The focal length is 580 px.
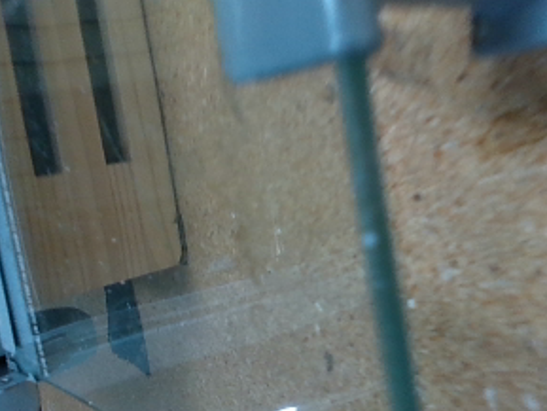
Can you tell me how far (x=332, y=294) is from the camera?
159 millimetres

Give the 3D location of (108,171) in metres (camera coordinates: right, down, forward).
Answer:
(-0.060, -0.012, 0.212)

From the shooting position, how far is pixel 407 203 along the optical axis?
130 millimetres

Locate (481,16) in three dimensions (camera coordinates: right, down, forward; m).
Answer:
(0.028, -0.026, 0.079)

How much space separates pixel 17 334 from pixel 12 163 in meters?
0.054

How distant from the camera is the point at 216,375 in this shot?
0.234 m

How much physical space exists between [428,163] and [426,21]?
1.13 inches

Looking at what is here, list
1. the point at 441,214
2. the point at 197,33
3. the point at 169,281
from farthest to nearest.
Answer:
the point at 169,281
the point at 197,33
the point at 441,214

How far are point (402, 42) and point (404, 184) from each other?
3.1cm

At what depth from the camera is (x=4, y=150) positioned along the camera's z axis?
0.576 feet

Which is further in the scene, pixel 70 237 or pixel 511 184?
pixel 70 237

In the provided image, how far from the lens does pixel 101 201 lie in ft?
0.691

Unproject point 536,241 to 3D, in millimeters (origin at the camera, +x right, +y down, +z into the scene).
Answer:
(48, 7, 105)

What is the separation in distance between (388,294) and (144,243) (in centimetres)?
17.7

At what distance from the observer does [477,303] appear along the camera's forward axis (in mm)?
119

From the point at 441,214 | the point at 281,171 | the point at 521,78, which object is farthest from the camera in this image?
the point at 281,171

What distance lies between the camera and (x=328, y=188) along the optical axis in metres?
0.151

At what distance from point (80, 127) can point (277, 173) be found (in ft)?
0.262

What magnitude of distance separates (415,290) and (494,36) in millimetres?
69

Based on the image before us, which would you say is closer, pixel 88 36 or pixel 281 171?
pixel 281 171

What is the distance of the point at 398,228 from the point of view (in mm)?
134

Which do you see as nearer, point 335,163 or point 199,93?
point 335,163

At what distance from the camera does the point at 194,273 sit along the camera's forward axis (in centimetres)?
23.1
